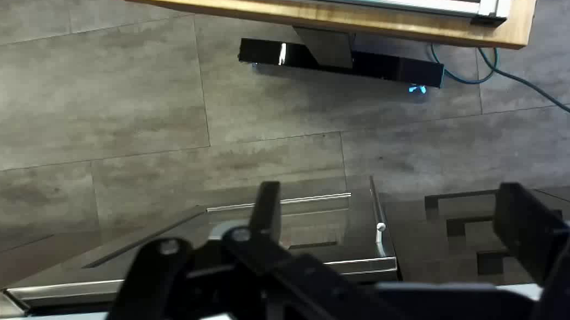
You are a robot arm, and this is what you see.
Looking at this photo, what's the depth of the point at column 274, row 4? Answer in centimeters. Looks like 54.5 cm.
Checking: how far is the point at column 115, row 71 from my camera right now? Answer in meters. I'd say 1.431 m.
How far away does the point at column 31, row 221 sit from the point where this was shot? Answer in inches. Roughly 60.3 in.
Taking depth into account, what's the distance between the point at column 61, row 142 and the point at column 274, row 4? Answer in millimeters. Around 1232 mm, point to point.
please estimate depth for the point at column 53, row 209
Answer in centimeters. I'd say 151.1 cm.
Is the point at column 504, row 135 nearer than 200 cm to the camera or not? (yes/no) yes
